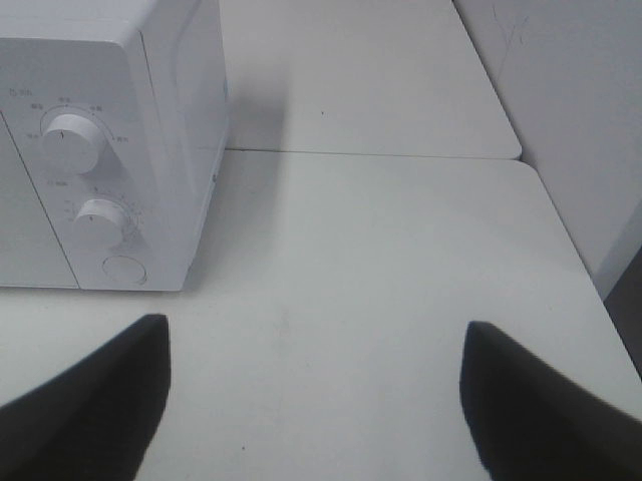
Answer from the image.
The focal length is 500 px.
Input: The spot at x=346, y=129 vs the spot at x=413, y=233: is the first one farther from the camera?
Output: Yep
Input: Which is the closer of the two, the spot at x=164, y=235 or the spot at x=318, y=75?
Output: The spot at x=164, y=235
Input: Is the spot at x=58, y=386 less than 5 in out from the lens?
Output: Yep
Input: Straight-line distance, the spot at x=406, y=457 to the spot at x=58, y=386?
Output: 13.4 in
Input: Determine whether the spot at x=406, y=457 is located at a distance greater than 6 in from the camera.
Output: Yep
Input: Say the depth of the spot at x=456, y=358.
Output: 17.1 in
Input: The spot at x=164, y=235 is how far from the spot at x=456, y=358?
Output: 10.5 in
